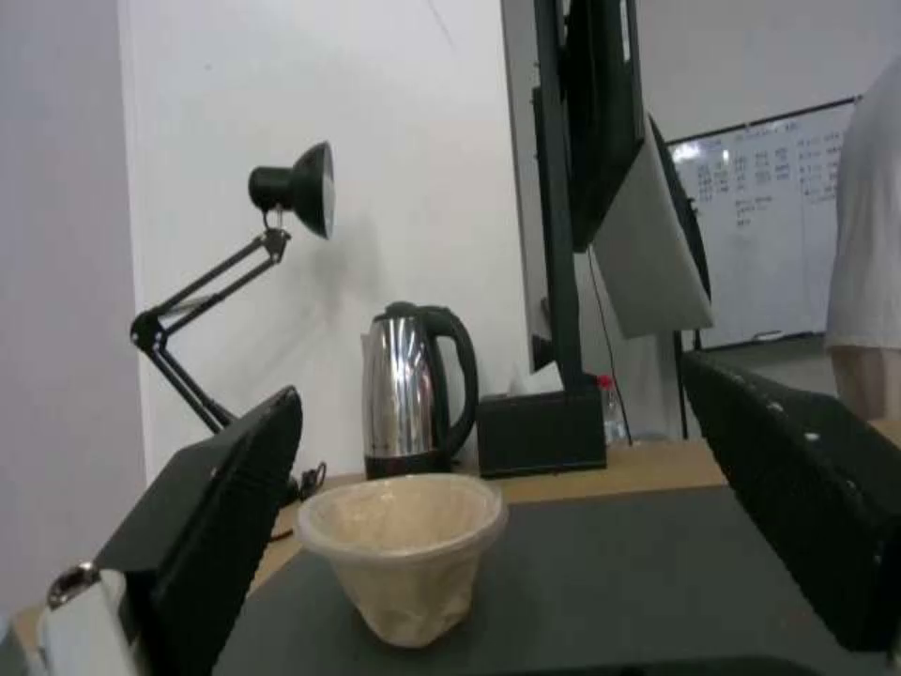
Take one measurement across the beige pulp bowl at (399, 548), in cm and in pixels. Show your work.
Actual size ≈ 13.3 cm
Edge pixels: (345, 593), (482, 481)
Apparent size = √((482 − 345)² + (593 − 481)²) = 177 px
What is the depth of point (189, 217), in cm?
100.2
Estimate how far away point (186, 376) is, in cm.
75.2
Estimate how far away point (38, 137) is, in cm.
84.7
